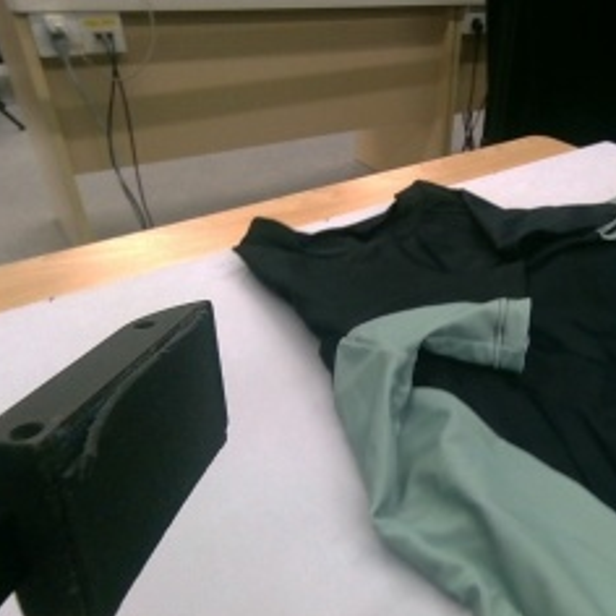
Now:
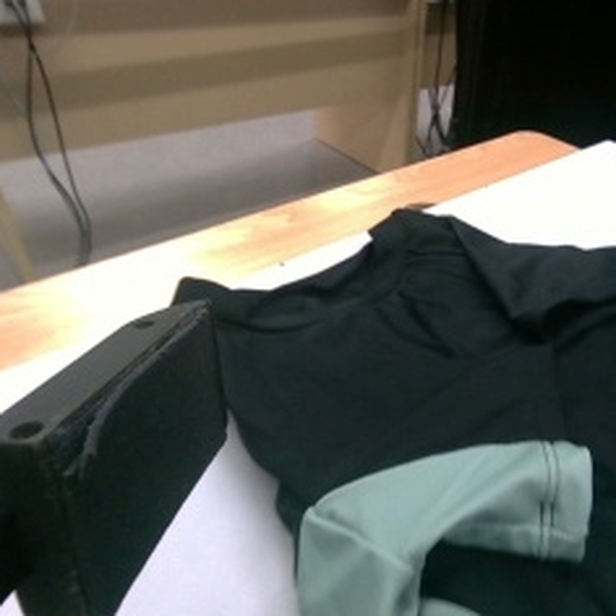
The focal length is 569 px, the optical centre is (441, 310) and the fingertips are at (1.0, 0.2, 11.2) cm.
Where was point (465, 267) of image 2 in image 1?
[468, 222]
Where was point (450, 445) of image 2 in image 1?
[438, 301]
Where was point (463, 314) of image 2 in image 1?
[464, 252]
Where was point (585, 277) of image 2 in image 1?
[556, 221]
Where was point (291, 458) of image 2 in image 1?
[332, 314]
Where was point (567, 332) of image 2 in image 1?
[537, 256]
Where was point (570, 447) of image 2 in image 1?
[518, 298]
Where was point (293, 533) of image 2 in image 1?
[331, 364]
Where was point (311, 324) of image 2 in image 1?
[348, 253]
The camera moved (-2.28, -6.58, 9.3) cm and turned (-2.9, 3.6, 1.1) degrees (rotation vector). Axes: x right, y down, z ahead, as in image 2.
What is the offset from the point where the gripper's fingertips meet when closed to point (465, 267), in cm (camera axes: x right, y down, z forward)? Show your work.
Same point in image 1: (468, 222)
Lens distortion: small
With the camera's turn undone = (468, 222) rotated by (2.9, -3.6, -1.1) degrees = (430, 192)
Disparity in y = 192 - 267 = -75 px
Pixels from centre = 192 - 310 = -118 px
Depth = (focal length * move down - pixels from centre * move ahead) / disparity = (569 * (-6.58) - (-118) * 9.3) / (-75) = (-3744.02 - (-1097.4)) / (-75) = -2646.62 / (-75) = 35.3 cm
Right of the camera = (x - centre x) * depth / focal length = (465 - 441) * 35.3 / 569 = 1.5 cm
Down from the camera = (y - centre y) * depth / focal length = (267 - 310) * 35.3 / 569 = -2.7 cm
From the fingertips = (right, down, depth) - fingertips = (1.5, -2.7, 35.3) - (1.0, 0.2, 11.2) = (0.5, -2.9, 24.1) cm
Would the fingertips close on that exact spot? no
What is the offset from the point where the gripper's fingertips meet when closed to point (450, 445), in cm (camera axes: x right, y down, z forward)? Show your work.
Same point in image 1: (438, 301)
Lens distortion: small
With the camera's turn undone = (438, 301) rotated by (2.9, -3.6, -1.1) degrees = (402, 272)
Disparity in y = 272 - 445 = -173 px
Pixels from centre = 272 - 310 = -38 px
Depth = (focal length * move down - pixels from centre * move ahead) / disparity = (569 * (-6.58) - (-38) * 9.3) / (-173) = (-3744.02 - (-353.4)) / (-173) = -3390.62 / (-173) = 19.6 cm
Right of the camera = (x - centre x) * depth / focal length = (450 - 441) * 19.6 / 569 = 0.3 cm
Down from the camera = (y - centre y) * depth / focal length = (445 - 310) * 19.6 / 569 = 4.7 cm
From the fingertips = (right, down, depth) - fingertips = (0.3, 4.7, 19.6) - (1.0, 0.2, 11.2) = (-0.7, 4.5, 8.4) cm
Would the fingertips close on that exact spot? no
